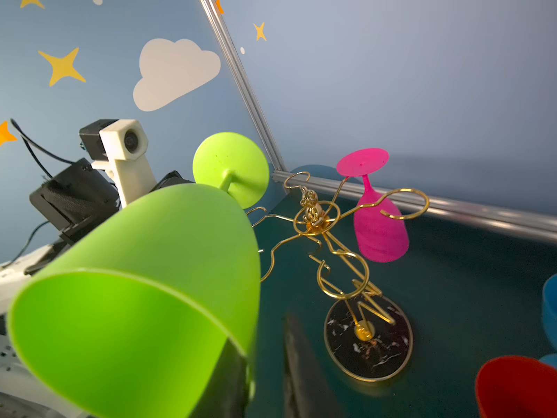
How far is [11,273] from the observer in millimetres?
281

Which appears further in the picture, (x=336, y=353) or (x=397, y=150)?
(x=397, y=150)

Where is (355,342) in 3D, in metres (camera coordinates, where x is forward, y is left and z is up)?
(0.469, -0.141, -0.230)

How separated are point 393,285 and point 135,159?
0.539 meters

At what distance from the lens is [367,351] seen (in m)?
0.451

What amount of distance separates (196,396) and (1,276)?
37.3 cm

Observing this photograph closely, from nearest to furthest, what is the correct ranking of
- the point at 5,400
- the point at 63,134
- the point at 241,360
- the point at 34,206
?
the point at 241,360
the point at 34,206
the point at 5,400
the point at 63,134

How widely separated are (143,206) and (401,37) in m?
0.534

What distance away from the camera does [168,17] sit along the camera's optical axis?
645mm

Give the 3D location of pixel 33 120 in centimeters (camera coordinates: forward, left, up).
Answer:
(52.1, 61.0, 20.5)

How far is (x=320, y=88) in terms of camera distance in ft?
2.048

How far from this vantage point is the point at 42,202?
9.69 inches

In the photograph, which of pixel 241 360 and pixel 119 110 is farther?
pixel 119 110

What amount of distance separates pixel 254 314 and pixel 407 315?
1.623ft

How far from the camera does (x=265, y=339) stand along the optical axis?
564mm

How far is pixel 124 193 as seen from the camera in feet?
0.723

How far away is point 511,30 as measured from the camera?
347mm
